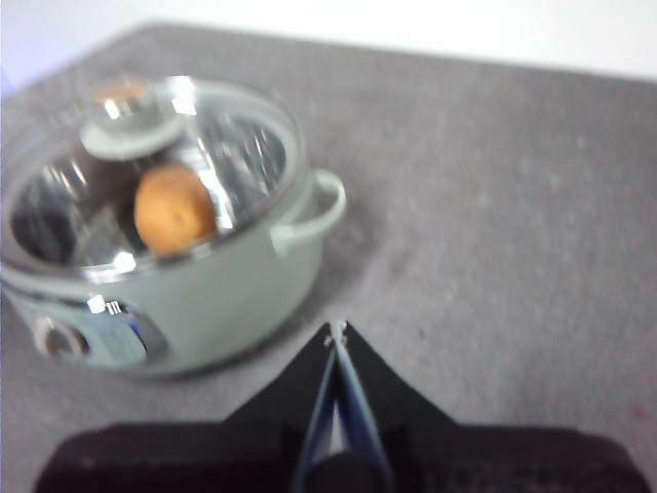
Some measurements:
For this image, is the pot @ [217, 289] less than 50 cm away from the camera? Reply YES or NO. YES
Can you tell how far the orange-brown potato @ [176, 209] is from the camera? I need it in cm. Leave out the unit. 36.4
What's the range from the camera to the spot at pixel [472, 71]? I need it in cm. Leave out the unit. 69.6
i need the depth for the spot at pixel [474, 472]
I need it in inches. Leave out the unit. 2.1
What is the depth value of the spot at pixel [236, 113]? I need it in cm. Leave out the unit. 41.8
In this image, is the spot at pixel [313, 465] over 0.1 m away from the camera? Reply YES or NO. NO
